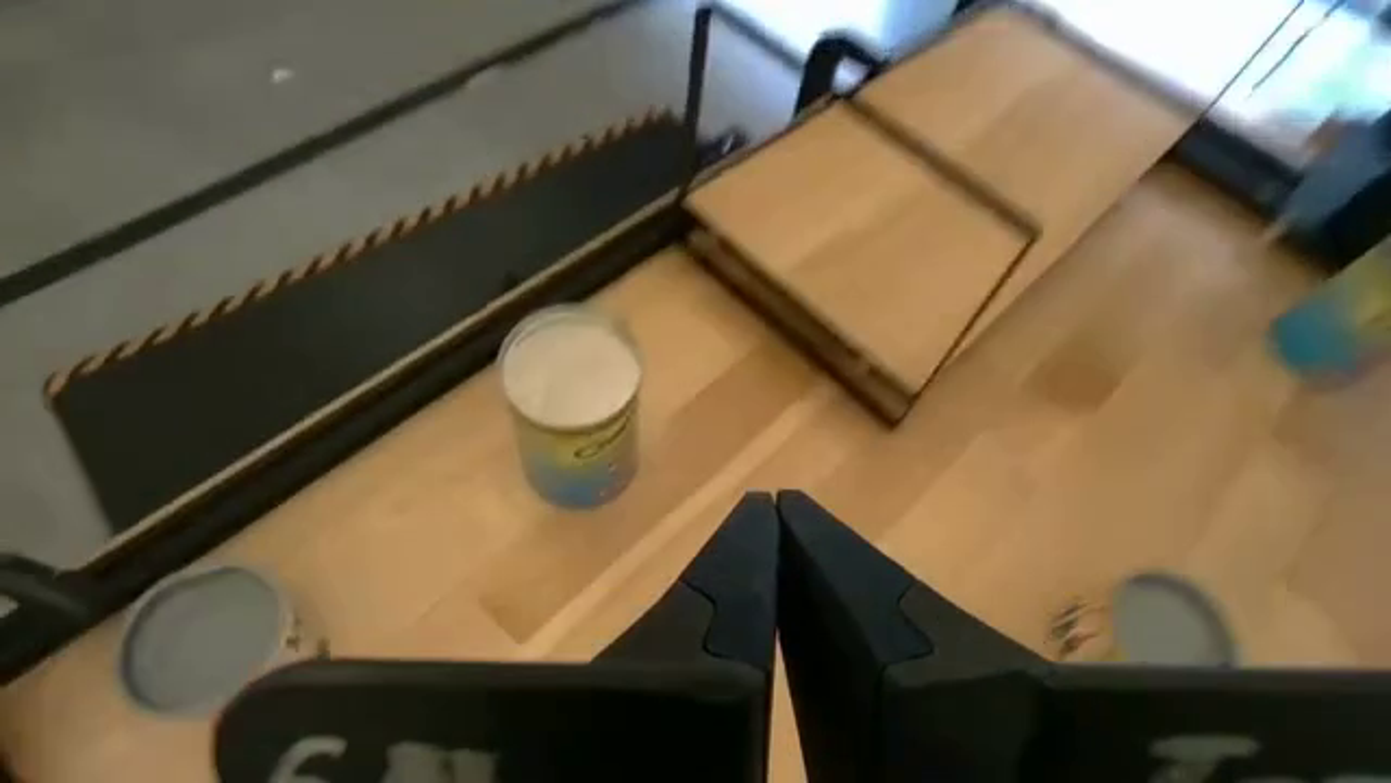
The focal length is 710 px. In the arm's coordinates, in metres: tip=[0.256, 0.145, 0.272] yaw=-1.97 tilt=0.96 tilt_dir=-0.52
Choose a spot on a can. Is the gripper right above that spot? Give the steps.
Can: pixel (572, 366)
Going straight down, the gripper lands at: (633, 764)
Gap right in the picture ≈ -0.045 m
Gap up in the picture ≈ 0.155 m
Picture right, in the arm's axes = (cos(yaw), sin(yaw)) = (cos(-1.97), sin(-1.97)) = (-0.389, -0.921)
Picture up, in the arm's axes = (-sin(yaw), cos(yaw)) = (0.921, -0.389)
Move = gap right · picture right + gap up · picture up = -0.045 · (-0.389, -0.921) + 0.155 · (0.921, -0.389) = (0.160, -0.019) m
Goal = tip + move = (0.256, 0.145) + (0.160, -0.019) = (0.416, 0.126) m
Length of the move = √(0.160² + (-0.019)²) = 0.161 m
Lined up (within 0.02 m)? 0.161 ≥ 0.02, so no
